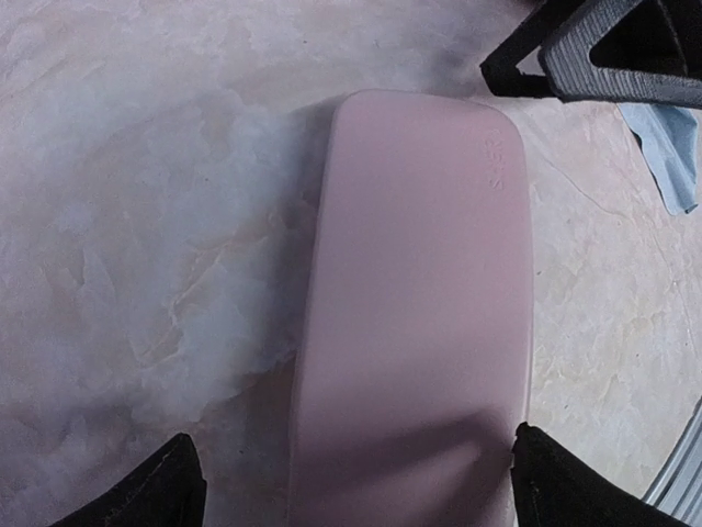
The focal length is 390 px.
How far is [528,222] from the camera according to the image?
0.12m

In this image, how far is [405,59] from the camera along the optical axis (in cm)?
17.7

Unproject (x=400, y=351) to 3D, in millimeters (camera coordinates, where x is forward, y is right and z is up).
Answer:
(106, 14, -24)

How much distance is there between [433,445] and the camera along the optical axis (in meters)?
0.10

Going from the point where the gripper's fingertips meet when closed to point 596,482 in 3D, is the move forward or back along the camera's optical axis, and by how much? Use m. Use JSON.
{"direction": "back", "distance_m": 0.033}

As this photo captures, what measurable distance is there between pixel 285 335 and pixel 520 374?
0.257 feet

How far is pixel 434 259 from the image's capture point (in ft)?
0.37

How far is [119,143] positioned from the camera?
0.13 m

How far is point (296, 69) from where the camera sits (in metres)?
0.16

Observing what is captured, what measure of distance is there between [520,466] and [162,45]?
212 mm

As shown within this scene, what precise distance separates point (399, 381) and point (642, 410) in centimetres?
17.4

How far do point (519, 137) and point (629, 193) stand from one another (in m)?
0.14

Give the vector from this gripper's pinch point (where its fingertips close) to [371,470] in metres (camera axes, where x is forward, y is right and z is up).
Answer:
(0.002, 0.004, -0.006)

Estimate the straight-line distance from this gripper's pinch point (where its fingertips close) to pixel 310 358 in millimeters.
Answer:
30

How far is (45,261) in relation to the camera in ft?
0.38

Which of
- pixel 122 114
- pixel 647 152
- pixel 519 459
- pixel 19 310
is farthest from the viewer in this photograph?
pixel 647 152

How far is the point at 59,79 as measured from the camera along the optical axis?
13.0 cm

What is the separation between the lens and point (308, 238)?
142mm

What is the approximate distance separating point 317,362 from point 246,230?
0.194 ft

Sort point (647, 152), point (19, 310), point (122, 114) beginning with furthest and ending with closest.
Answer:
point (647, 152) > point (122, 114) > point (19, 310)

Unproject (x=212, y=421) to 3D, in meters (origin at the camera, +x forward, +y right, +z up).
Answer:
(0.119, -0.047, -0.053)

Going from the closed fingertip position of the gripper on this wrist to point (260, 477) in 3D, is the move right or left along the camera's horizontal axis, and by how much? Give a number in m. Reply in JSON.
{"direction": "left", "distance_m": 0.033}

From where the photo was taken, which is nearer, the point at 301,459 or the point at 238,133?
the point at 301,459

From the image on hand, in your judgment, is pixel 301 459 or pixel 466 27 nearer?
pixel 301 459

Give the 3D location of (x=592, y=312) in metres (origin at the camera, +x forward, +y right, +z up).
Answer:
(0.171, 0.123, -0.024)

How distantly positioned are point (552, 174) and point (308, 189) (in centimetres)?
13.1

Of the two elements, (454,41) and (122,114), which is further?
(454,41)
